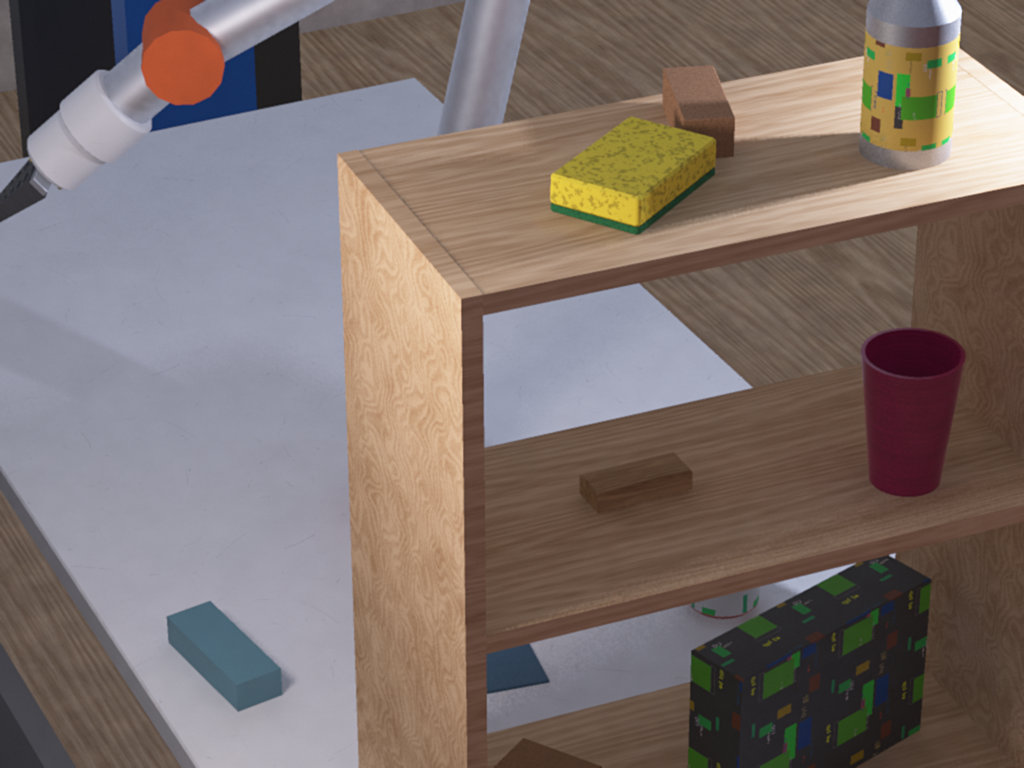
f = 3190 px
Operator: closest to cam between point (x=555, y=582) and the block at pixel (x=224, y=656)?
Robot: point (x=555, y=582)
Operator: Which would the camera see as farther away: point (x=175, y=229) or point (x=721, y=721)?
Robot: point (x=175, y=229)
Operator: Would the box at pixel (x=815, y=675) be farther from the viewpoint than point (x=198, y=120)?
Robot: no
